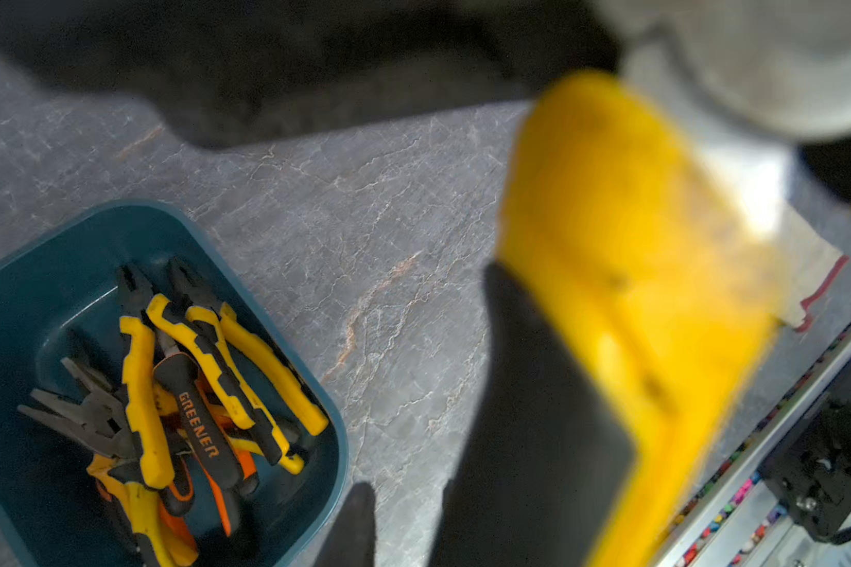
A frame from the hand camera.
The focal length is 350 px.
* **the pliers at (92, 421) lateral side relative to the gripper:** Left.
* **the pliers at (92, 421) along-axis distance ahead of gripper:** 0.102m.
